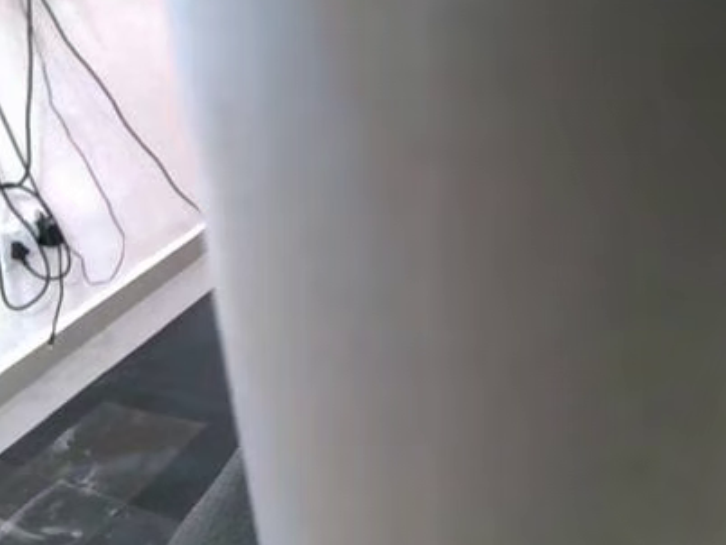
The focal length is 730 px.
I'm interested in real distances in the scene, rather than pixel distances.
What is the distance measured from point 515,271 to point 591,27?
0.047 feet

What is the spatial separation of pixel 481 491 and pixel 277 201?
24 mm

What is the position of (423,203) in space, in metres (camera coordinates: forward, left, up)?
(0.044, -0.004, 0.004)

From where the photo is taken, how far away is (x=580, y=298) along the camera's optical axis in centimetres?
4.3

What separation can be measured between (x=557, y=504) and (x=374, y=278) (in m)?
0.020

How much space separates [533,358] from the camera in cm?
4.5

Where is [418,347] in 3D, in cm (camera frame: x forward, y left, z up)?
(4.8, -0.4, -0.5)

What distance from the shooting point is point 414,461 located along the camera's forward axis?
0.051 meters

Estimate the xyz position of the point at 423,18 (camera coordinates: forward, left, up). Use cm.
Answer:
(4.1, -0.3, 1.4)

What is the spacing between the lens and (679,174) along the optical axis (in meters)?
0.040

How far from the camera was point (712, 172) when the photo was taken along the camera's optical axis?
0.039 meters

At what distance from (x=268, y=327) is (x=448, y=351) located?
1.5 centimetres

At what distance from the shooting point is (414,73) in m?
0.042

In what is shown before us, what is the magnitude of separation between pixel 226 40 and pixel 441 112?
0.016 meters

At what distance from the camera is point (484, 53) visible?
0.134ft

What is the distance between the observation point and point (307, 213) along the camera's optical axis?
49 millimetres

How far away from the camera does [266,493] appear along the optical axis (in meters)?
0.061
